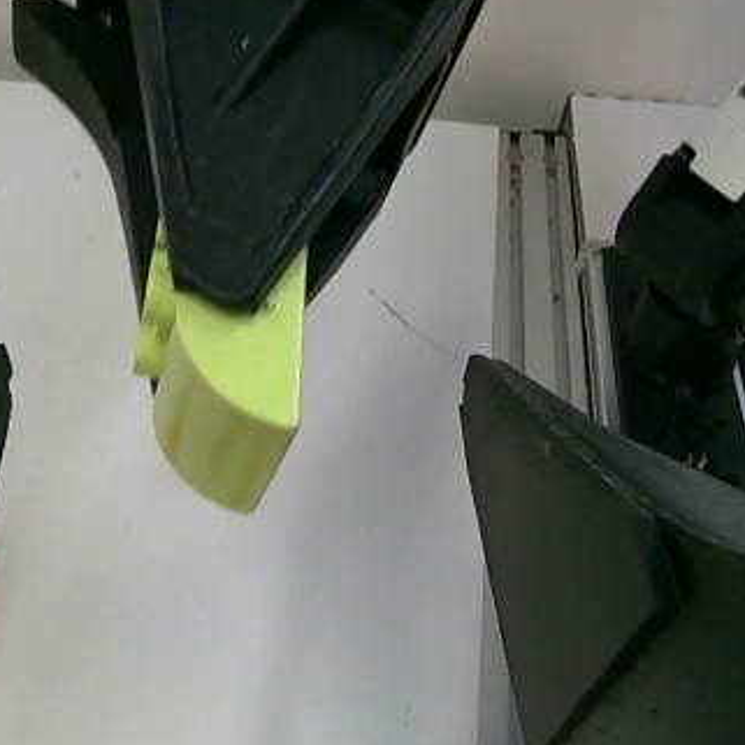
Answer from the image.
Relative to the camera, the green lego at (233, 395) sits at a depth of 5 in.
